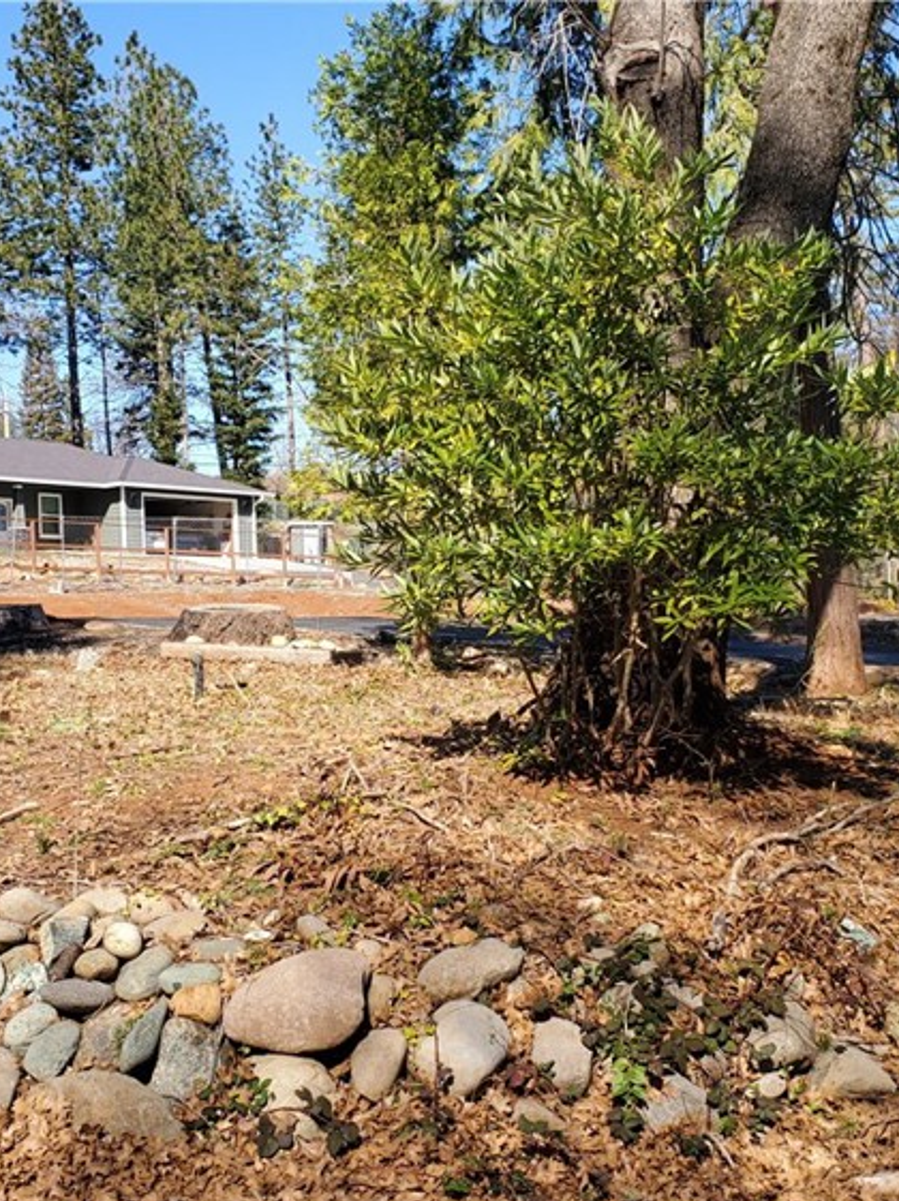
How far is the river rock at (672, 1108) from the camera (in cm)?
351.2
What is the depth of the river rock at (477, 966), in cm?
390.2
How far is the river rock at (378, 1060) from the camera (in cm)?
361.3
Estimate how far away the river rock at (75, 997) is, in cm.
384.4
